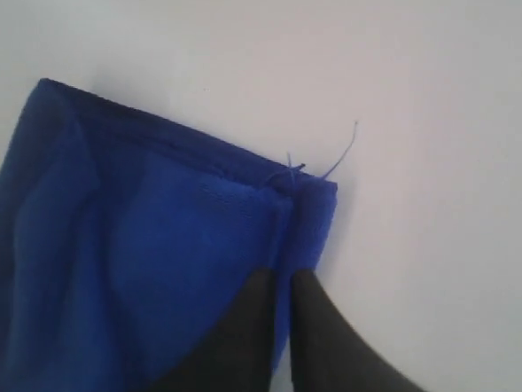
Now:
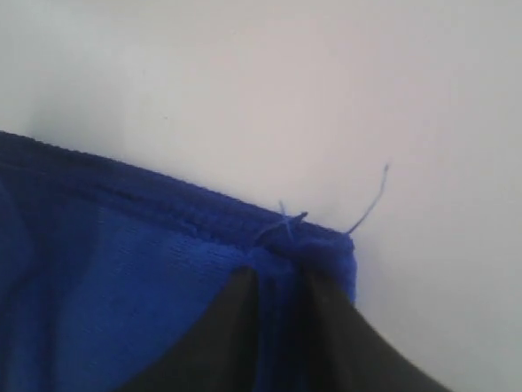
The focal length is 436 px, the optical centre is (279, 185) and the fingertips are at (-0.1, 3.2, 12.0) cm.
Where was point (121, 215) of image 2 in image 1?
[166, 156]
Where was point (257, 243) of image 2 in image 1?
[267, 184]
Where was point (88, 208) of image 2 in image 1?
[140, 153]
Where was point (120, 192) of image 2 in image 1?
[165, 142]
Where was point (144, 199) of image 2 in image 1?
[183, 148]
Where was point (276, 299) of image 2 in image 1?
[277, 224]
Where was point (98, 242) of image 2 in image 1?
[147, 175]
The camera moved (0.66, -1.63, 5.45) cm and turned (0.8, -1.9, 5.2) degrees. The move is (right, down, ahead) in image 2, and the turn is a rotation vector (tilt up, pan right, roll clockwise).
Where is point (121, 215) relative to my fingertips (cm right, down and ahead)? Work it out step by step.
Match in image 1: (166, 156)
Lens distortion: small
Without the rotation = (166, 156) rotated by (-0.8, 1.9, -5.2) degrees = (179, 172)
Disparity in x = 179 - 121 = 58 px
Pixels from centre = 179 - 279 = -100 px
Depth = (focal length * move right - pixels from centre * move ahead) / disparity = (436 * 0.66 - (-100) * 5.45) / 58 = (287.76 - (-545)) / 58 = 832.76 / 58 = 14.4 cm
Right of the camera = (x - centre x) * depth / focal length = (121 - 279) * 14.4 / 436 = -5.2 cm
Down from the camera = (y - centre y) * depth / focal length = (215 - 185) * 14.4 / 436 = 1.0 cm
Offset = (right, down, depth) - fingertips = (-5.2, 1.0, 14.4) - (-0.1, 3.2, 12.0) = (-5.1, -2.2, 2.4) cm
Between the fingers? no
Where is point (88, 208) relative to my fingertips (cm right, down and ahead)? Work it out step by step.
Match in image 1: (140, 153)
Lens distortion: small
Without the rotation = (140, 153) rotated by (-0.8, 1.9, -5.2) degrees = (154, 171)
Disparity in x = 154 - 88 = 66 px
Pixels from centre = 154 - 279 = -125 px
Depth = (focal length * move right - pixels from centre * move ahead) / disparity = (436 * 0.66 - (-125) * 5.45) / 66 = (287.76 - (-681.25)) / 66 = 969.01 / 66 = 14.7 cm
Right of the camera = (x - centre x) * depth / focal length = (88 - 279) * 14.7 / 436 = -6.4 cm
Down from the camera = (y - centre y) * depth / focal length = (208 - 185) * 14.7 / 436 = 0.8 cm
Offset = (right, down, depth) - fingertips = (-6.4, 0.8, 14.7) - (-0.1, 3.2, 12.0) = (-6.3, -2.4, 2.7) cm
Between the fingers? no
